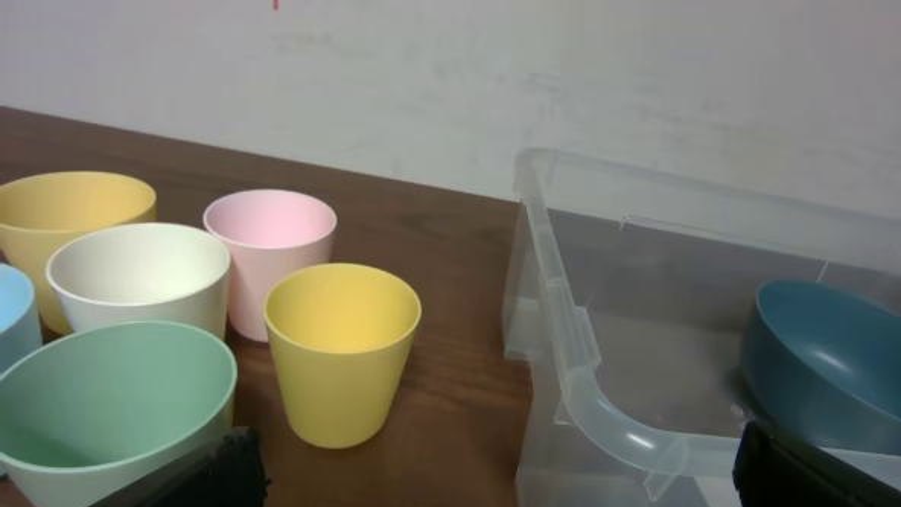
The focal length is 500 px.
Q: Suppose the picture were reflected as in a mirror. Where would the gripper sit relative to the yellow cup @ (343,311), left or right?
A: left
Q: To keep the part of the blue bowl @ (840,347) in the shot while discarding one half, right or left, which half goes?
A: left
